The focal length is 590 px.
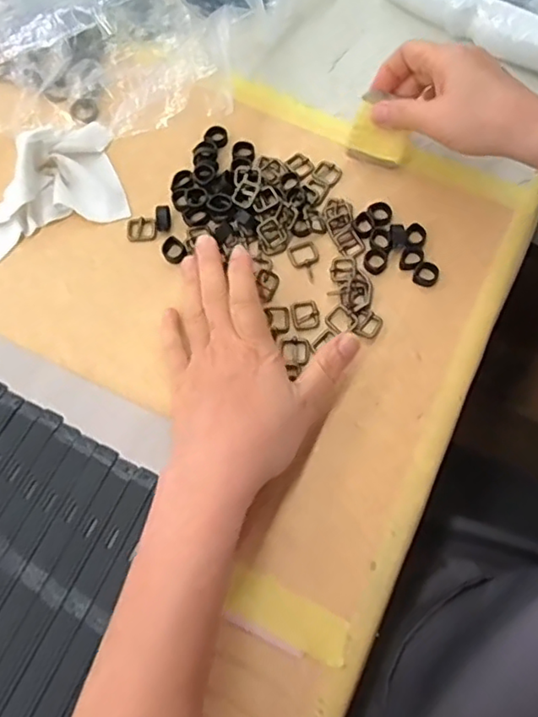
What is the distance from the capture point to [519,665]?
1.125 feet

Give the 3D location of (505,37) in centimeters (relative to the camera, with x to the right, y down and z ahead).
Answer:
(21.8, -29.6, 49.2)

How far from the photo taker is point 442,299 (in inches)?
17.16

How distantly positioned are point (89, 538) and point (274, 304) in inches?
7.54

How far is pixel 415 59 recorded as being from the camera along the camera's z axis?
1.329 feet

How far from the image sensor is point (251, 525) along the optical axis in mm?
386

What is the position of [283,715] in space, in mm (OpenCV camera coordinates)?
(9, 190, 360)

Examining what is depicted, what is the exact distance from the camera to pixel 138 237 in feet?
1.520

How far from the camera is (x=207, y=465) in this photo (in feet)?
1.120

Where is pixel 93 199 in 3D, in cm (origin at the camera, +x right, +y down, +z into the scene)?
(-14.1, -13.0, 46.9)

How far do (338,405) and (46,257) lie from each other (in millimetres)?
251

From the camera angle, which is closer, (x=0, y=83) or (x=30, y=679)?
(x=30, y=679)

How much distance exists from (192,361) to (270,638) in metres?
0.169

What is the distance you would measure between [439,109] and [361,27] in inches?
8.34

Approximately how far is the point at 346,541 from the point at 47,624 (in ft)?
0.585

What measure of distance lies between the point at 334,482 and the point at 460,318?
0.151 meters

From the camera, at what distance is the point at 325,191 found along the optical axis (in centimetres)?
47.1

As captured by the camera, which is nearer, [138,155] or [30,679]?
[30,679]

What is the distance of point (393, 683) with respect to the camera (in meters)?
0.431

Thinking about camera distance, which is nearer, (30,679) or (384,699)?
(30,679)

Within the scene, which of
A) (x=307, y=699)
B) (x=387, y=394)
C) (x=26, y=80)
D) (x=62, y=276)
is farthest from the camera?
(x=26, y=80)

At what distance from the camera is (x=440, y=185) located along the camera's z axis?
1.527 feet

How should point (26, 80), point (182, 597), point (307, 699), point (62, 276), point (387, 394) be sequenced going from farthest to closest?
1. point (26, 80)
2. point (62, 276)
3. point (387, 394)
4. point (307, 699)
5. point (182, 597)
